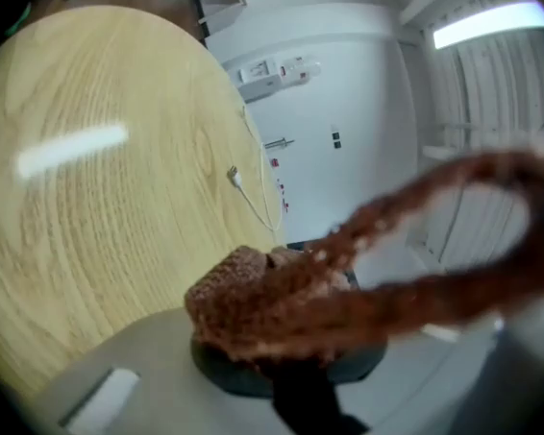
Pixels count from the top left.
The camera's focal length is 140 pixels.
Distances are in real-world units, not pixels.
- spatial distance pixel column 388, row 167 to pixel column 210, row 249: 2.22 metres
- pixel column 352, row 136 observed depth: 1.46 metres
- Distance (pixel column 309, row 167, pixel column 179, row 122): 1.81 metres
